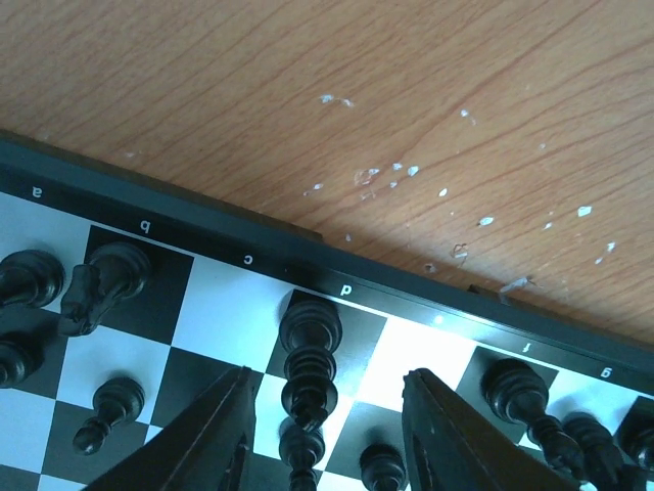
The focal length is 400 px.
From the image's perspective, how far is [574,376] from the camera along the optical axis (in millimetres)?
135

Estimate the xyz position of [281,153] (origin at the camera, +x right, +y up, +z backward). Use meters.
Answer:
(-0.014, 0.030, -0.130)

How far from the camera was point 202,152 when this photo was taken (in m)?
0.129

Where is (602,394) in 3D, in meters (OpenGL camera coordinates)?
(0.097, -0.051, -0.138)

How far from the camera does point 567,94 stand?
12.7 centimetres

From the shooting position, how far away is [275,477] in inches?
5.61

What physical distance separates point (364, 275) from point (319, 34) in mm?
75

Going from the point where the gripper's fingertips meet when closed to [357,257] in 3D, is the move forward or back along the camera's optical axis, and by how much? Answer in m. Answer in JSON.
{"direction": "forward", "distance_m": 0.029}

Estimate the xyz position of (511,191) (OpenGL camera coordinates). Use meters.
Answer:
(0.064, 0.019, -0.135)

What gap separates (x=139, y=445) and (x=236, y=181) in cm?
9.7

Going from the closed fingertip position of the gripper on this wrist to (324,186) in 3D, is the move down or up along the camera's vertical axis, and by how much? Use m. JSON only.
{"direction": "up", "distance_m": 0.055}

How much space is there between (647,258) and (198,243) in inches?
6.15

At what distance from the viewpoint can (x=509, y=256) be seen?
0.141 meters

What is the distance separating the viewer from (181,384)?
5.19 inches

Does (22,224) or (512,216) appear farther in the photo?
(512,216)

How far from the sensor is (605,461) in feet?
0.418

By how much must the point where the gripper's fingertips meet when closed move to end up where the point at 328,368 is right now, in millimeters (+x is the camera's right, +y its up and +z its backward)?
(0, 3, -11)

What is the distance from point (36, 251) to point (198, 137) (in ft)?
0.193

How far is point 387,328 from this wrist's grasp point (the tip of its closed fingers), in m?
0.040

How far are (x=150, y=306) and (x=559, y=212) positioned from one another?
0.140 m

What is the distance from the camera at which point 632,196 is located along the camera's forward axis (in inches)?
5.38

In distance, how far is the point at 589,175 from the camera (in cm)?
13.4

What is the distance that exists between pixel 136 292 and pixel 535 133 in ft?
0.443
